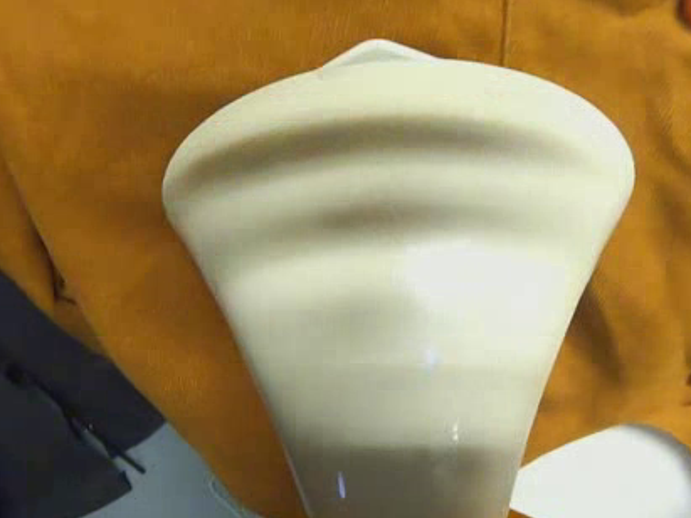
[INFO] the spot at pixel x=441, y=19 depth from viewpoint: 10.8 cm
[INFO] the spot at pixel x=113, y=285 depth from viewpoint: 14.9 cm
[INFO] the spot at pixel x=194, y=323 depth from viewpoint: 15.5 cm
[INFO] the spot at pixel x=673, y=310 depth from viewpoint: 14.2 cm
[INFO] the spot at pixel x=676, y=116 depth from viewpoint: 11.0 cm
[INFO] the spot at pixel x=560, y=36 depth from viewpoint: 10.7 cm
